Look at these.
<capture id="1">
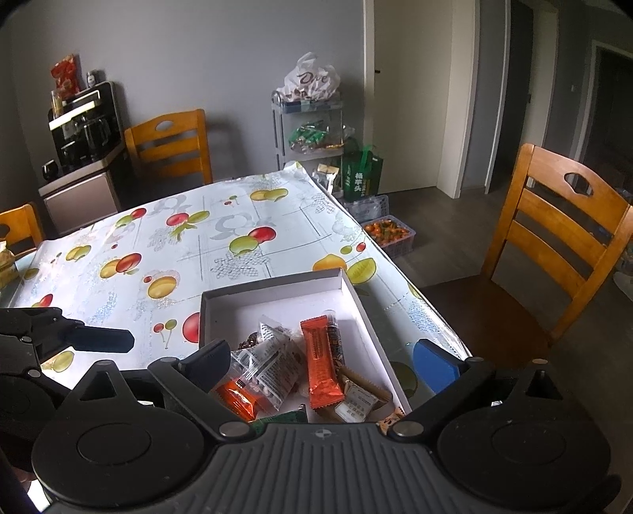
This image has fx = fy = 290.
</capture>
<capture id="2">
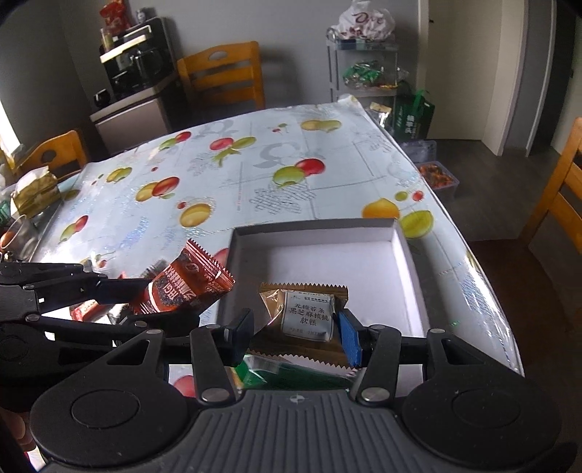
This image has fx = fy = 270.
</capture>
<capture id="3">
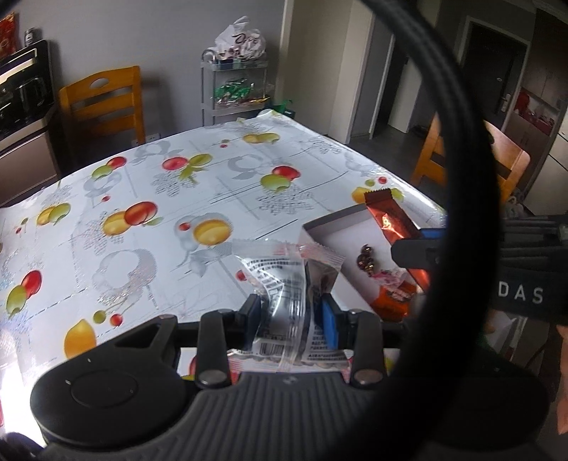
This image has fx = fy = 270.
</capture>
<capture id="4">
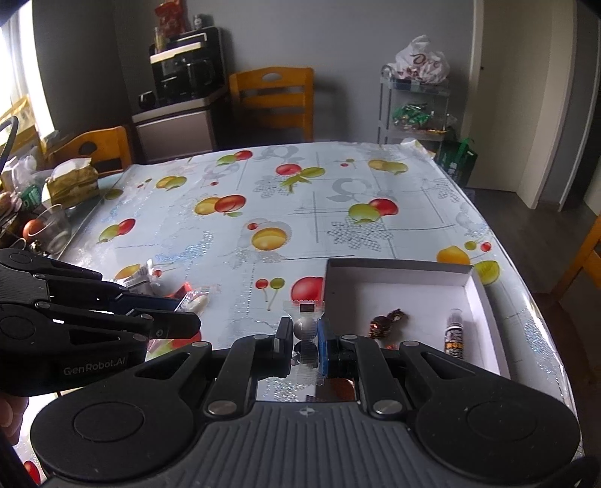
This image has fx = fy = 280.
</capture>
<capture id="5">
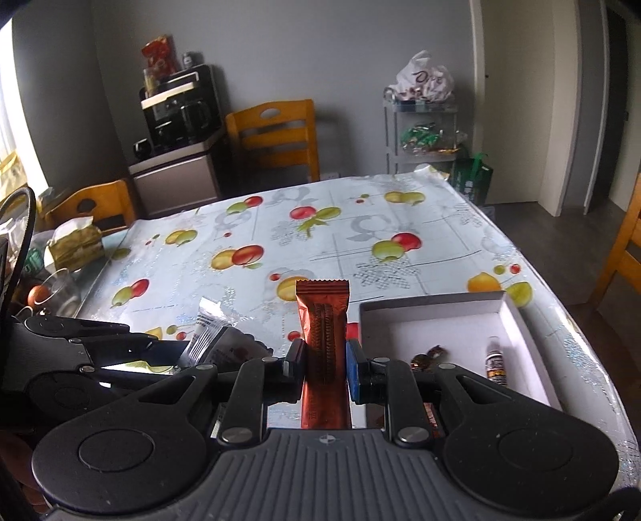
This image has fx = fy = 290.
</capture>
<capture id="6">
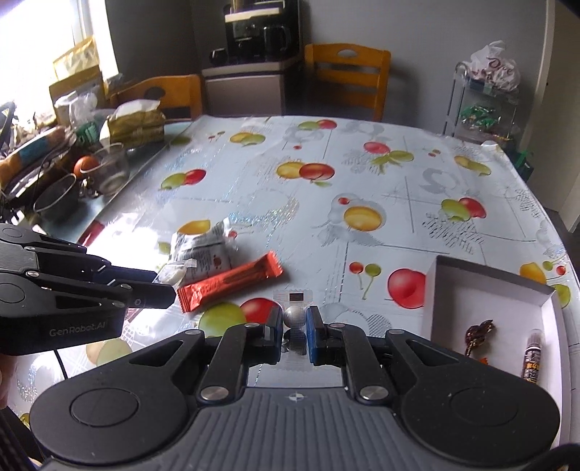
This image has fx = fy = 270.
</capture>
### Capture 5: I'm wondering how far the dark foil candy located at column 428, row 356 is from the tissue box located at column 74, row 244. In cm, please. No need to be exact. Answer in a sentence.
A string stretched from the tissue box located at column 74, row 244 to the dark foil candy located at column 428, row 356 would measure 76 cm.

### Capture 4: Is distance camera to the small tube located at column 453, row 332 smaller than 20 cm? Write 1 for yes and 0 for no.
0

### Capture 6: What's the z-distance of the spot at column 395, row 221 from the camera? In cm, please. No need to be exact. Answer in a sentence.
Relative to the camera, the spot at column 395, row 221 sits at a depth of 36 cm.

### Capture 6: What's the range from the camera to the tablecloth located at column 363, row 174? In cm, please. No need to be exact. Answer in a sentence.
The tablecloth located at column 363, row 174 sits 45 cm from the camera.

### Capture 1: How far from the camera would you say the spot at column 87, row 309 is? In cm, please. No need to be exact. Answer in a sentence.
Along the camera's viewing axis, the spot at column 87, row 309 is 40 cm out.

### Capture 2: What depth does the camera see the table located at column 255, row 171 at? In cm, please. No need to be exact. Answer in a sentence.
The z-distance from the camera to the table located at column 255, row 171 is 46 cm.

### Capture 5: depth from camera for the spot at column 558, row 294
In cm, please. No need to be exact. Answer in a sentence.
Measured from the camera, the spot at column 558, row 294 is 126 cm away.

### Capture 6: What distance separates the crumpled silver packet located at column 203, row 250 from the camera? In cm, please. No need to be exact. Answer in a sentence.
The crumpled silver packet located at column 203, row 250 is at a depth of 31 cm.

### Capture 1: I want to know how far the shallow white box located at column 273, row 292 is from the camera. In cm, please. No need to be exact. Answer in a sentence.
The shallow white box located at column 273, row 292 has a depth from the camera of 39 cm.

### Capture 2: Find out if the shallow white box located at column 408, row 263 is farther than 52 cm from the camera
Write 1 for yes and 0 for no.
0

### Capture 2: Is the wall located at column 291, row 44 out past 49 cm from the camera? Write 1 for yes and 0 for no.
1

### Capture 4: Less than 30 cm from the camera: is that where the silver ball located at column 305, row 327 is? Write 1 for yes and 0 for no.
1

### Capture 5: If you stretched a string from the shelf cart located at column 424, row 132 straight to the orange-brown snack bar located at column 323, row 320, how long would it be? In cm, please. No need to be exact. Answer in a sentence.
The estimated distance from the orange-brown snack bar located at column 323, row 320 to the shelf cart located at column 424, row 132 is 144 cm.

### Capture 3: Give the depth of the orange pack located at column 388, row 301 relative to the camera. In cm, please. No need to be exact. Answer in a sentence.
In camera coordinates, the orange pack located at column 388, row 301 has a depth of 29 cm.

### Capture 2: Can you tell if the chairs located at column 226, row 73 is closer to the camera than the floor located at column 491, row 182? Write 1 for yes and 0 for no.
1

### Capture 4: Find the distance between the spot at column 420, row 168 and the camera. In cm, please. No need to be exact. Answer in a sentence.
From the look of it, the spot at column 420, row 168 is 56 cm from the camera.

